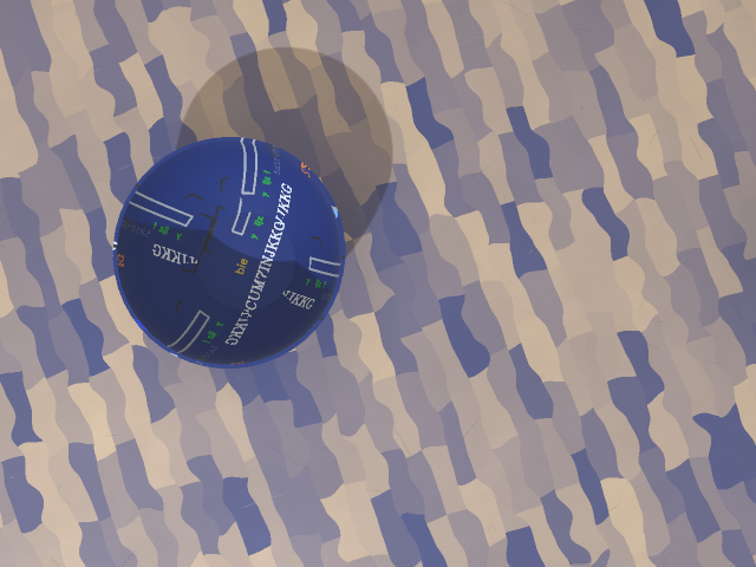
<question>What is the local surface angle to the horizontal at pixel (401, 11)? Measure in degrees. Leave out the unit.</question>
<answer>0</answer>
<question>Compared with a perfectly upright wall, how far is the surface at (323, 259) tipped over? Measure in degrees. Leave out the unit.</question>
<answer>31</answer>
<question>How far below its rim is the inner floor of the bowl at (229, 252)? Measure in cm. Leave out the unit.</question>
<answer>4.8</answer>
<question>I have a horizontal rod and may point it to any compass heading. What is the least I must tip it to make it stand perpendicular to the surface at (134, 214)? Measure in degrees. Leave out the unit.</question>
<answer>9</answer>
